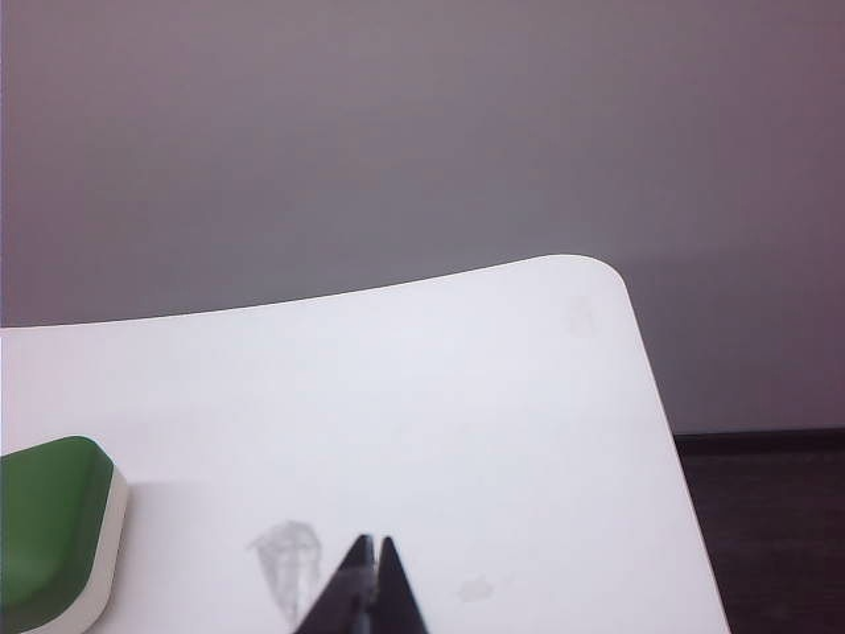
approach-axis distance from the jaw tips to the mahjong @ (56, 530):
12.5 cm.
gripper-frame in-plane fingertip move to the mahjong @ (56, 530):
17.2 cm left, 15.5 cm down.
